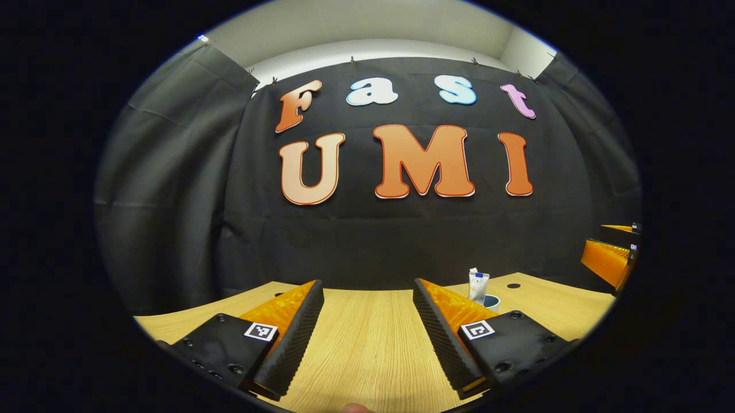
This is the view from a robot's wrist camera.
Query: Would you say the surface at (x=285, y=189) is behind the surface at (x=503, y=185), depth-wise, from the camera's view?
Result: yes
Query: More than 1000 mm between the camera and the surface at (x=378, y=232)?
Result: no
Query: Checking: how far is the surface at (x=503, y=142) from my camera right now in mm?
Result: 589
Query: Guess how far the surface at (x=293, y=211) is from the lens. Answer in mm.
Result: 740
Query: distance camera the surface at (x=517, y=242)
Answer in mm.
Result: 587
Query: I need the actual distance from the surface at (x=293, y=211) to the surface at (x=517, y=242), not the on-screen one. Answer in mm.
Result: 989
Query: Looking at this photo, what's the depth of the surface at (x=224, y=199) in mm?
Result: 747
